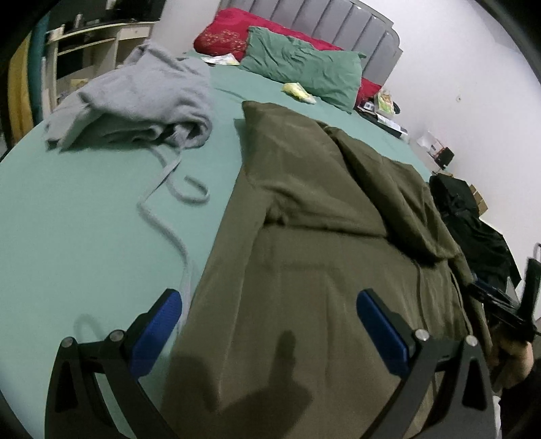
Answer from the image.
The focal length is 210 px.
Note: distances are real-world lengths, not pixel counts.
how far point 259,181 from point 246,153
A rough figure will do. 11 centimetres
Say the depth of point 325,100. A rough figure will do. 85 centimetres
point 259,181 vs point 246,153, which is further away point 246,153
